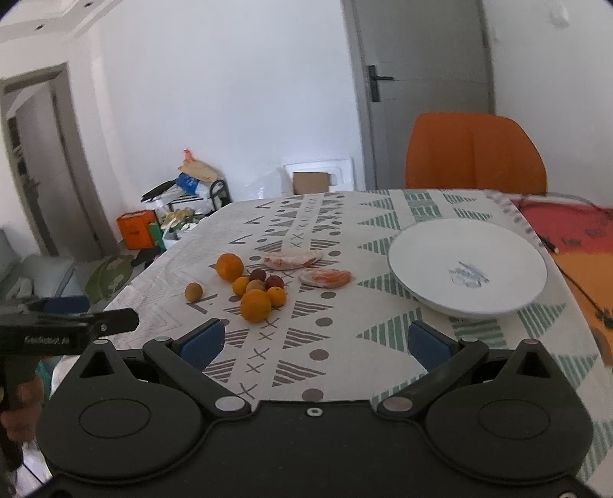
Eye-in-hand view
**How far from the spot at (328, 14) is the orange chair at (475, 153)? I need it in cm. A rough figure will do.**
130

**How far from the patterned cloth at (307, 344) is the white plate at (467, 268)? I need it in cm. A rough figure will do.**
23

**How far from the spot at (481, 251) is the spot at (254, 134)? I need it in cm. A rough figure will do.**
175

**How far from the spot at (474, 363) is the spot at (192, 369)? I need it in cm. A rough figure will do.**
8

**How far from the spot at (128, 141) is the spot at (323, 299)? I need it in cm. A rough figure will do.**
249

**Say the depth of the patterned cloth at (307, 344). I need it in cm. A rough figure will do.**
28

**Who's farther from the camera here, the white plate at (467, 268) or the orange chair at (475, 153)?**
orange chair

